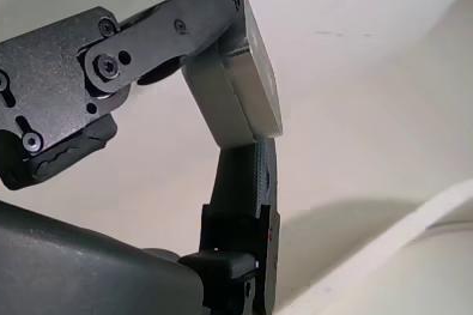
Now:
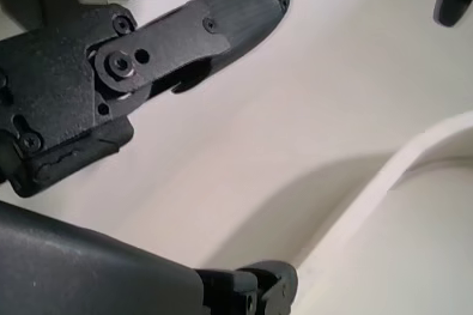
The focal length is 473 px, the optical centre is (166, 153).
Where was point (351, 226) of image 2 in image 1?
[376, 255]
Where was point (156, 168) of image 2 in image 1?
[193, 132]
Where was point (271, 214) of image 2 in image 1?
[289, 234]
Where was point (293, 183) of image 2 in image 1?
[319, 208]
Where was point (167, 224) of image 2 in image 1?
[180, 215]
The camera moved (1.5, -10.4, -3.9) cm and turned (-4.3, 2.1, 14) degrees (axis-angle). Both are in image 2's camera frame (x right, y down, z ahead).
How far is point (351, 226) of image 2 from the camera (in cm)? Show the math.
Same point in image 1: (376, 255)
Lens distortion: small
Corrected for the turn = (376, 255) rotated by (4.3, -2.1, -14) degrees = (368, 167)
Shift in y = 167 - 226 = -59 px
Pixels from centre = 167 - 153 = 14 px
Depth = (focal length * move down - pixels from centre * move ahead) / shift = (473 * (-10.4) - 14 * (-3.9)) / (-59) = (-4919.2 - (-54.6)) / (-59) = -4864.6 / (-59) = 82.5 cm
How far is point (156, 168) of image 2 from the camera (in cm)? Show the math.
Same point in image 1: (193, 132)
Lens distortion: small
Corrected for the turn = (193, 132) rotated by (4.3, -2.1, -14) degrees = (166, 93)
Shift in y = 93 - 168 = -75 px
Pixels from centre = 93 - 153 = -60 px
Depth = (focal length * move down - pixels from centre * move ahead) / shift = (473 * (-10.4) - (-60) * (-3.9)) / (-75) = (-4919.2 - 234) / (-75) = -5153.2 / (-75) = 68.7 cm
